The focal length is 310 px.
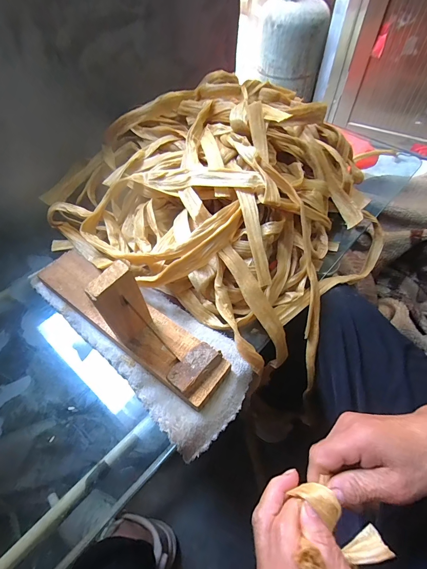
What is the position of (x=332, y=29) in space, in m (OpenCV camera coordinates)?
(0.506, -1.088, 1.303)

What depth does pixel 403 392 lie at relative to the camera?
35.3cm

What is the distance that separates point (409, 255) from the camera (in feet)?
2.298

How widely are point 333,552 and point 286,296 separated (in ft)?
0.817

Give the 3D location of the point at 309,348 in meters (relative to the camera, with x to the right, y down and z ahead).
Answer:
(0.126, 0.084, 0.402)

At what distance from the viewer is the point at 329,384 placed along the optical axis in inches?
15.49

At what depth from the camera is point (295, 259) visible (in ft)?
1.342

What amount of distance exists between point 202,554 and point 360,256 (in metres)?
0.733

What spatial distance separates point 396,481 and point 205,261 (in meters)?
0.264

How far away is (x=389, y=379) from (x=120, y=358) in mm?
316

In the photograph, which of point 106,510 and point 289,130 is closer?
point 289,130

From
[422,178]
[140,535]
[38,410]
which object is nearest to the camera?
[140,535]

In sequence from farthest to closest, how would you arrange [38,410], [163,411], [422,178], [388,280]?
[422,178], [388,280], [38,410], [163,411]

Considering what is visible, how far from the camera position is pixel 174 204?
1.499 ft

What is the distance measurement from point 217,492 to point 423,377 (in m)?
0.515

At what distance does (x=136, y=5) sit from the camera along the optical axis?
524mm

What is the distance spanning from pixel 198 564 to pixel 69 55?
3.016 feet

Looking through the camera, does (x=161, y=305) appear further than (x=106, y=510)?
No

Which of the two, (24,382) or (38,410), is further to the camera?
(38,410)

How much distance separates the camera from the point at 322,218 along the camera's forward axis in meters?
0.429

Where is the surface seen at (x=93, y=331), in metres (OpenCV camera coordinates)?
(-0.147, 0.058, 0.372)

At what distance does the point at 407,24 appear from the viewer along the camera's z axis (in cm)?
113.9

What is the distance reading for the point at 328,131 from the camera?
0.456 meters
